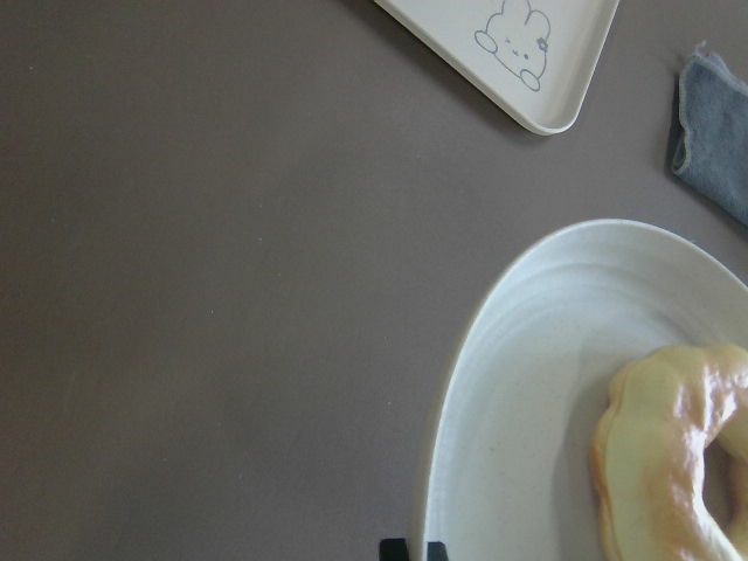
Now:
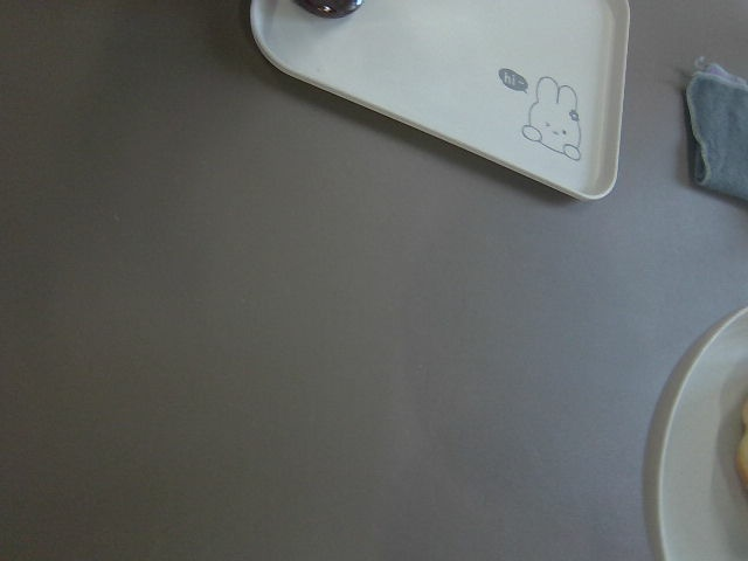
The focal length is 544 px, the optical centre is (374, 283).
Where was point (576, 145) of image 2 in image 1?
[537, 75]
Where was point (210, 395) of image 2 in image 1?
out of view
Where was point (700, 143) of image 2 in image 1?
[685, 128]
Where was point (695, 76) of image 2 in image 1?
[693, 59]
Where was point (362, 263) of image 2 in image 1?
[226, 93]
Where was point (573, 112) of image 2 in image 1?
[541, 41]
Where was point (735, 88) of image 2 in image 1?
[736, 90]
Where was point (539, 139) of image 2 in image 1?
[494, 51]
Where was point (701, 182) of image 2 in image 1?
[678, 171]
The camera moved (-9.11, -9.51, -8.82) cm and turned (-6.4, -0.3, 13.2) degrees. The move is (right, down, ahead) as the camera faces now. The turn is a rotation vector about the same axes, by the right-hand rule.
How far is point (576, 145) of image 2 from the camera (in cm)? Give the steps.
Same point in image 1: (537, 75)
Lens distortion: small
Without the rotation = (537, 75) rotated by (6.4, 0.3, -13.2) degrees = (487, -33)
Shift in y = -33 - 145 = -178 px
Pixels from centre = -33 - 283 = -316 px
Depth = (focal length · move down - pixels from centre · move ahead) / shift = (544 · (-9.51) - (-316) · (-8.82)) / (-178) = (-5173.44 - 2787.12) / (-178) = -7960.56 / (-178) = 44.7 cm
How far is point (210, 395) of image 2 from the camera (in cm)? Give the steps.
Same point in image 1: out of view, so can't triangulate
Depth by eye ≈ 30.7 cm
